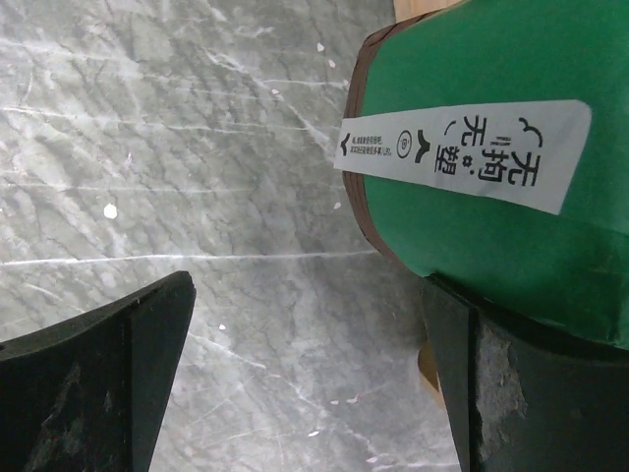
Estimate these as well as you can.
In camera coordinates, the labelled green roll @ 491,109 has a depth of 9.2 cm.
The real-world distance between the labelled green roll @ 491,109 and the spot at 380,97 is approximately 4.7 cm.
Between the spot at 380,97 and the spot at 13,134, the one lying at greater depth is the spot at 13,134.
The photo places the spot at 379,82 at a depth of 13.2 cm.
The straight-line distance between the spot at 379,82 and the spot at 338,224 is 13.2 cm.
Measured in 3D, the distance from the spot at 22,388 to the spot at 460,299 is 10.4 cm.
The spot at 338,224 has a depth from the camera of 25.5 cm.
